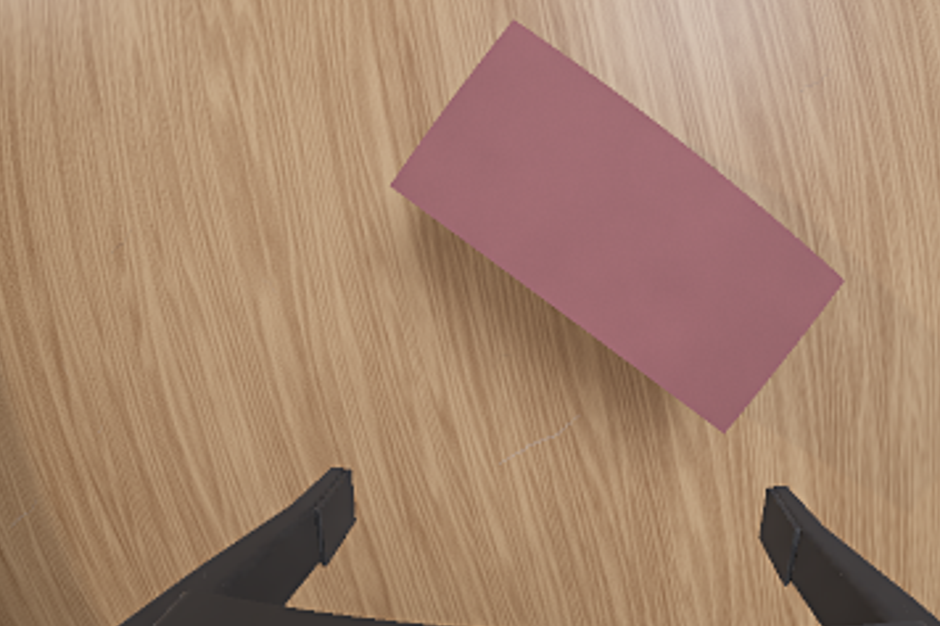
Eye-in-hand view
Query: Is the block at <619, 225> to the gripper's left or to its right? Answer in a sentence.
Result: Horizontally, the block at <619, 225> is offset from the gripper to the right.
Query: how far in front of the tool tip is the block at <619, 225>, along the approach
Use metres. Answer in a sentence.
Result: Projected onto the approach axis, the distance from the fingertips to the block at <619, 225> comes to 0.053 m.
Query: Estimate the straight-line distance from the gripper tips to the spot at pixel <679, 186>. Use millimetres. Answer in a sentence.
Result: The gap from the gripper tips to the spot at pixel <679, 186> is around 97 mm.
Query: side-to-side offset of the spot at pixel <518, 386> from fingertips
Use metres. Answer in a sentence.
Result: Relative to the jaws, the side-to-side position of the spot at pixel <518, 386> is 0.017 m to the left.
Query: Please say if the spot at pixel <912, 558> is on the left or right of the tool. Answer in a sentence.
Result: Relative to the gripper, the spot at pixel <912, 558> is on the right.
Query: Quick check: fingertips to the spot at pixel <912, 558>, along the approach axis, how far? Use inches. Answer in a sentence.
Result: The fingertips would draw even with the spot at pixel <912, 558> after a forward move of 4.4 in.
